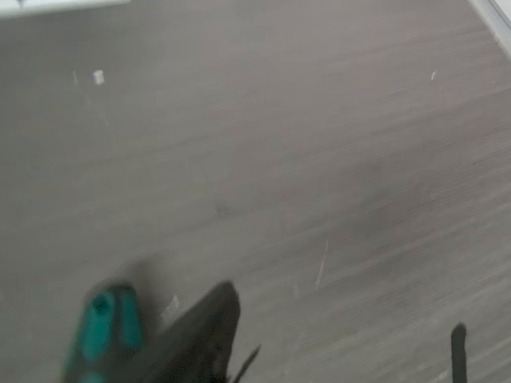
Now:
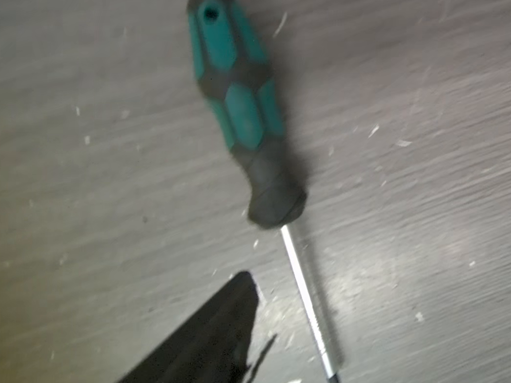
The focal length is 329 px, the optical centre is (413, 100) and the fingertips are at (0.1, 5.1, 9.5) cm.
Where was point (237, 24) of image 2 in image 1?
[121, 311]
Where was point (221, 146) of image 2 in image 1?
out of view
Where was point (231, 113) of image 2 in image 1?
out of view
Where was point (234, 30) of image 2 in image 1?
[116, 318]
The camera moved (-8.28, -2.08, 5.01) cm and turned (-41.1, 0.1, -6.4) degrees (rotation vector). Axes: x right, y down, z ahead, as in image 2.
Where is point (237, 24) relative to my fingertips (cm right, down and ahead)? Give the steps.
Same point in image 1: (121, 311)
Lens distortion: small, but non-square pixels can throw off triangulation
Depth by eye: about 15.1 cm
Right of the camera: about -8.1 cm
Down from the camera: about -3.3 cm
From the fingertips = (right, down, depth) - fingertips = (-8.1, -3.3, 15.1) - (0.1, 5.1, 9.5) = (-8.2, -8.4, 5.6) cm
If I closed now, would that point be between the fingertips? no
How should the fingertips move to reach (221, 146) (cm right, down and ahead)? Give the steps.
Same point in image 1: out of view, so can't triangulate
Depth by eye: about 17.2 cm
Right of the camera = (x - centre x) * depth / focal length = (221 - 413) * 17.2 / 329 = -10.0 cm
Down from the camera = (y - centre y) * depth / focal length = (146 - 100) * 17.2 / 329 = 2.4 cm
From the fingertips = (right, down, depth) - fingertips = (-10.0, 2.4, 17.2) - (0.1, 5.1, 9.5) = (-10.1, -2.7, 7.7) cm
If I closed now, would that point be between the fingertips? no
